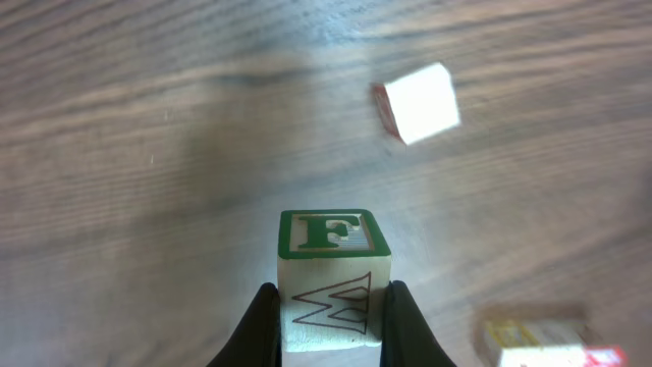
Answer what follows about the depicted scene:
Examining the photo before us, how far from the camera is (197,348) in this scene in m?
0.231

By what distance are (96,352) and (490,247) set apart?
0.282 metres

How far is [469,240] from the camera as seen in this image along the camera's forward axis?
8.94 inches

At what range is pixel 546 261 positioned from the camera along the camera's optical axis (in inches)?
9.44

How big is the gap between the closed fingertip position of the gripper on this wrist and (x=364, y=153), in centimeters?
12.0

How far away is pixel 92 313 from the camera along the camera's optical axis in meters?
0.215

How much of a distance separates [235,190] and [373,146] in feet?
0.285

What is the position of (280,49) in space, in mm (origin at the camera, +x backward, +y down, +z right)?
(-178, -73, -25)

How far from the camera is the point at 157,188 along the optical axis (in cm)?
19.4

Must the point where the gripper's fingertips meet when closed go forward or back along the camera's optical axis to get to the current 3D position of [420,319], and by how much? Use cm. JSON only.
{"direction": "back", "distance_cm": 2.3}

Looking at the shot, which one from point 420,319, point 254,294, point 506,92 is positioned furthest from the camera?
point 254,294

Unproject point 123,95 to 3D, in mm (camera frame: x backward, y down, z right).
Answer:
(-177, -48, -110)

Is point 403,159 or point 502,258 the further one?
point 502,258

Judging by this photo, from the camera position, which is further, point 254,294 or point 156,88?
point 254,294

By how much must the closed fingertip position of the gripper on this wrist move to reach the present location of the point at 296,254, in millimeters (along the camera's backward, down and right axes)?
(10, -16, -7)

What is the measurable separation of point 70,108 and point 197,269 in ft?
0.380

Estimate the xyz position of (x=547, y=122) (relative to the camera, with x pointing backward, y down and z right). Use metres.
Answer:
(-0.206, -0.039, 0.139)

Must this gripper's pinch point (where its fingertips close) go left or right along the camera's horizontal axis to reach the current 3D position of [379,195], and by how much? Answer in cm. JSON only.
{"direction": "right", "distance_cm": 3.4}

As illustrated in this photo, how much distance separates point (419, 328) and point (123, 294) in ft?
0.699

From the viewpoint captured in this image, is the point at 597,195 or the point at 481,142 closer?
the point at 481,142

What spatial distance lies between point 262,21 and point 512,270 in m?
0.234

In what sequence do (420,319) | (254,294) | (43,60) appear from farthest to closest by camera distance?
1. (254,294)
2. (43,60)
3. (420,319)

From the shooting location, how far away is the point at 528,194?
8.69 inches

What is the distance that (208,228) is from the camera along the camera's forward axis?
0.205 metres

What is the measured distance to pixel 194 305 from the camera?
0.723ft

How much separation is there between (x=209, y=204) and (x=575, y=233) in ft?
0.828

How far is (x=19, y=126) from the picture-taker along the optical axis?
176mm
